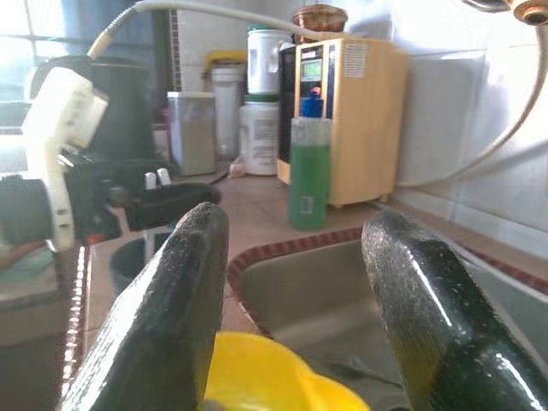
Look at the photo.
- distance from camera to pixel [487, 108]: 51.0cm
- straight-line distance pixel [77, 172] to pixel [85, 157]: 1.9cm
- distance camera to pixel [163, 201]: 25.7cm
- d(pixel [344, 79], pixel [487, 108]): 21.5cm
